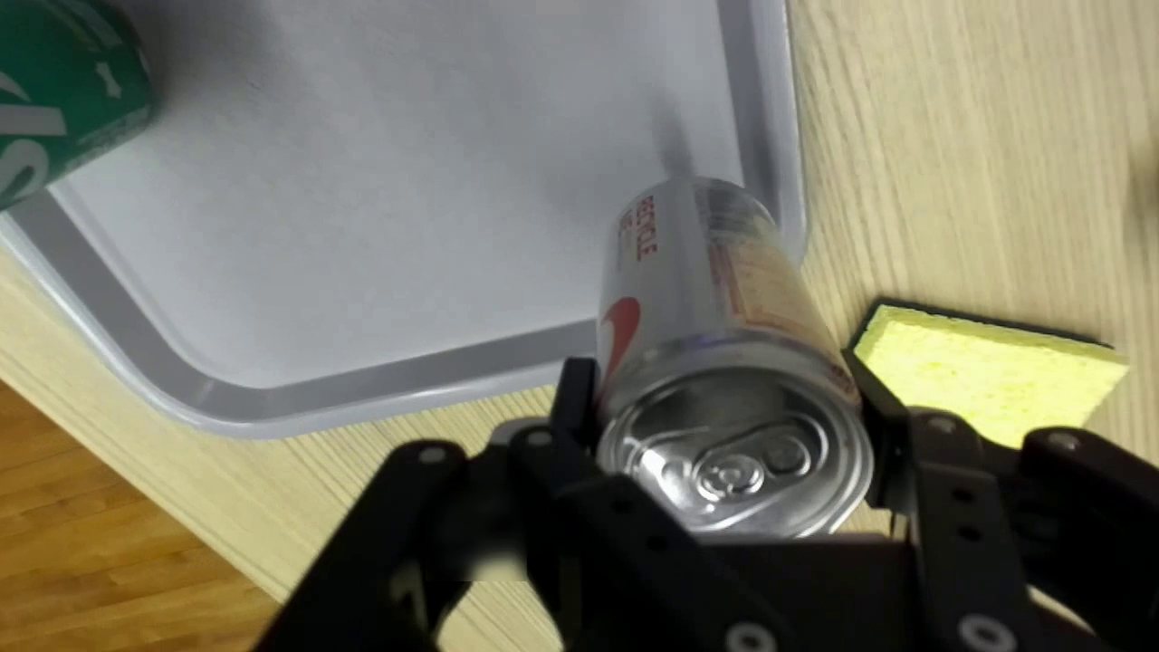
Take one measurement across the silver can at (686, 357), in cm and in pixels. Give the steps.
True size: about 5.2 cm
Edge pixels: (598, 357), (840, 357)
Size in the image = 840 - 598 = 242 px
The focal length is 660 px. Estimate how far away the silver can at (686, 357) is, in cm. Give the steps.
Depth = focal length * true size / size in the image = 660 * 5.2 / 242 = 14.2 cm
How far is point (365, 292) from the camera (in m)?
0.287
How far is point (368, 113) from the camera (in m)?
0.243
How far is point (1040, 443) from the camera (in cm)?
11.5
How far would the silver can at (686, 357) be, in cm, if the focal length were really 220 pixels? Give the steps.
Depth = focal length * true size / size in the image = 220 * 5.2 / 242 = 4.7 cm
